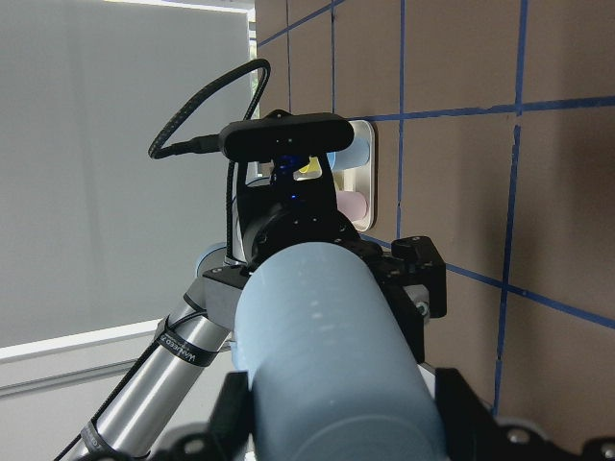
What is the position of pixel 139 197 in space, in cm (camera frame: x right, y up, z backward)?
(-75.5, 15.5, -199.6)

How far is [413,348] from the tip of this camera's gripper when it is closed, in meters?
0.049

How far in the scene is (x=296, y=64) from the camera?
1.108 m

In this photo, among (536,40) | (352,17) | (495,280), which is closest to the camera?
(536,40)

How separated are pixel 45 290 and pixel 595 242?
203.9 cm

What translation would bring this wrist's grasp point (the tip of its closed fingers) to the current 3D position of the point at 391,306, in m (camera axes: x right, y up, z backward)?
(0.028, 0.022, -0.055)

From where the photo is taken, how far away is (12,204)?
178.5 centimetres

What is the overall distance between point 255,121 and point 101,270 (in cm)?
192.3

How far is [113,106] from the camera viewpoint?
1.877m

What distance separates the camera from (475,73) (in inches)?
24.13

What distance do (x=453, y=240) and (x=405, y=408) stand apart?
0.609m

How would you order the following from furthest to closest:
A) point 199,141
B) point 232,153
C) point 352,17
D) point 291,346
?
point 352,17 > point 199,141 > point 232,153 > point 291,346

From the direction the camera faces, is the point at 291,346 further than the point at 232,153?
No

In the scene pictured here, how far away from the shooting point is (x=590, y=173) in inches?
19.17

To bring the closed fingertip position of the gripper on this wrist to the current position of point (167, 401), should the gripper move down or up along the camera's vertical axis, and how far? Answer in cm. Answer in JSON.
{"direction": "down", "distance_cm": 12.1}

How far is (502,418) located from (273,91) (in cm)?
97.9

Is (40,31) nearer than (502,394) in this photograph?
No

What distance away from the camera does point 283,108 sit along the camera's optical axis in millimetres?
1206

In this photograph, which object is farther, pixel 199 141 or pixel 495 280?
pixel 495 280

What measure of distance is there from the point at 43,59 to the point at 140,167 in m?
0.544

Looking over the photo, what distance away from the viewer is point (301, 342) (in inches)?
5.30

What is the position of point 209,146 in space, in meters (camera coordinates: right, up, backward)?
(-0.072, 0.062, -0.323)

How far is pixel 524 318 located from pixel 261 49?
3.430ft

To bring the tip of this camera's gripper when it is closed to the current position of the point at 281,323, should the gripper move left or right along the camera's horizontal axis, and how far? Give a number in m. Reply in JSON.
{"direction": "left", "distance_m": 0.021}

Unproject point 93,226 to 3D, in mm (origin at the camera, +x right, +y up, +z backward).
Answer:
(-933, 26, -1937)

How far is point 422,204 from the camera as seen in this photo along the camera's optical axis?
2.446 feet

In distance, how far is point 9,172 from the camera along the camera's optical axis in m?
1.759
